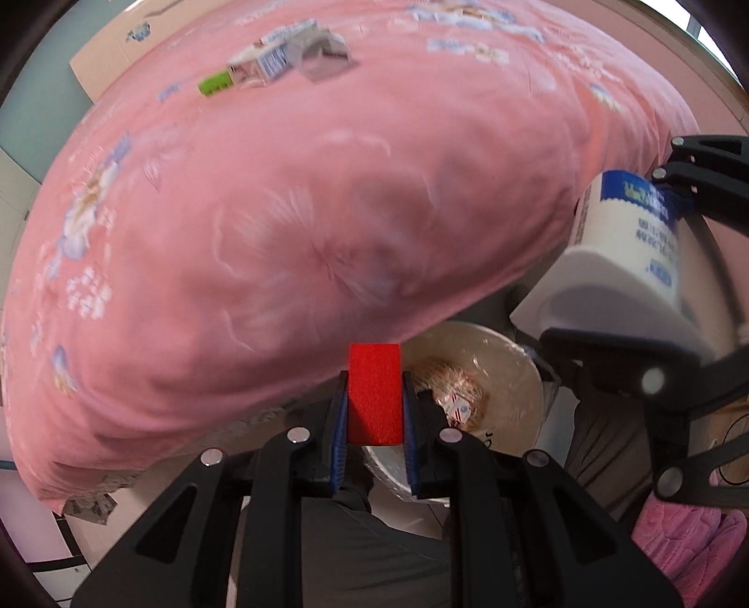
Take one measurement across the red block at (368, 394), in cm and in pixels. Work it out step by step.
Real span: about 1.9 cm
Opposite edges: (348, 394), (401, 394)
Span in the image = 401 - 348 = 53 px
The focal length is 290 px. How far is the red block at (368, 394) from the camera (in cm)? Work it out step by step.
Distance from the camera = focal length * real span / span in the image = 290 * 1.9 / 53 = 10.4 cm
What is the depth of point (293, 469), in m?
0.07
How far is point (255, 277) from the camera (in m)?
0.16
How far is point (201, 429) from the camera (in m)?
0.21
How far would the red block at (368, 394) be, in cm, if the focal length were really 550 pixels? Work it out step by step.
Distance from the camera = focal length * real span / span in the image = 550 * 1.9 / 53 = 19.7 cm
